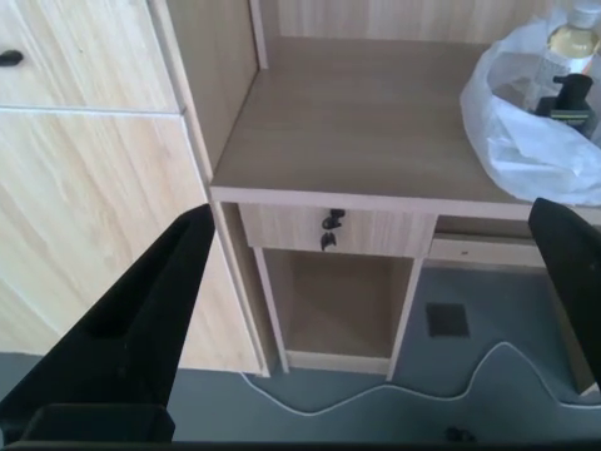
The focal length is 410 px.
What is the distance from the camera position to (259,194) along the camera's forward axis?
1.819 ft

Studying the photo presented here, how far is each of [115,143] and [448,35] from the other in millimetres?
635

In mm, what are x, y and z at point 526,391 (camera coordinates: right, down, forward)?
(571, 420, 983)

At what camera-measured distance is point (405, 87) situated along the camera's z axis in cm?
69.6

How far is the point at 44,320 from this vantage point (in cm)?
89.1

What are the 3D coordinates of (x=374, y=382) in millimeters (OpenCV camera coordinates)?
(191, 401, 1023)

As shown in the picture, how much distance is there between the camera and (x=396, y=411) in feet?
3.217

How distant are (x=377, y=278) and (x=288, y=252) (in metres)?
0.285

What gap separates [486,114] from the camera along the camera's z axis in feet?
1.606

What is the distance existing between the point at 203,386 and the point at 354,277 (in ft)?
1.542

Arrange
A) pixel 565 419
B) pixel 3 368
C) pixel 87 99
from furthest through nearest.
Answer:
pixel 3 368
pixel 565 419
pixel 87 99

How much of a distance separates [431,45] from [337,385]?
2.651ft

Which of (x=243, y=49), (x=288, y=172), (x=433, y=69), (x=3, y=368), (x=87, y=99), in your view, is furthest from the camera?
(x=3, y=368)

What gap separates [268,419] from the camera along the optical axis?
38.79 inches

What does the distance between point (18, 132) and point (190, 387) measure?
728mm

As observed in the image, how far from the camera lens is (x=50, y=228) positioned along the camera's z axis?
660mm

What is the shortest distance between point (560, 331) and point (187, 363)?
97.7 cm

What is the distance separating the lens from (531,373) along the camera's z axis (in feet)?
3.302

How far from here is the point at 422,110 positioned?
0.651 metres

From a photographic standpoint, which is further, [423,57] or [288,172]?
[423,57]

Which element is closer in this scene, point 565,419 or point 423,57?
point 423,57

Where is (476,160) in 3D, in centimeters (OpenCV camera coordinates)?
(25.2, -9.2, 56.9)

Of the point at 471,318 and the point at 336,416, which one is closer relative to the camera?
the point at 336,416
